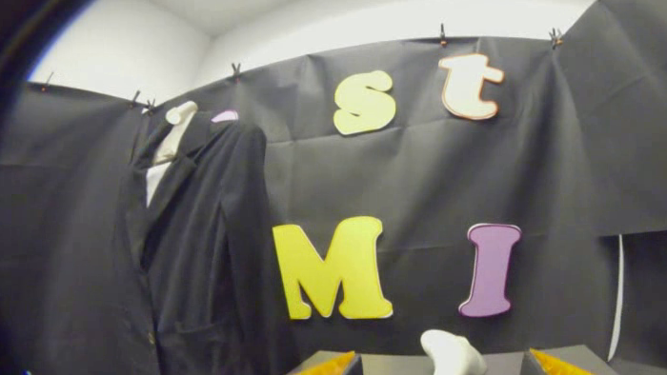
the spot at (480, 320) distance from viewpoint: 69.2 cm.
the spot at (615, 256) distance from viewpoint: 49.5 cm.
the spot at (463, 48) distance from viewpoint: 87.4 cm.
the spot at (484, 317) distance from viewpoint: 68.9 cm.
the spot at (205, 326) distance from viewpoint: 40.2 cm.
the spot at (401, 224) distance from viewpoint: 80.9 cm.
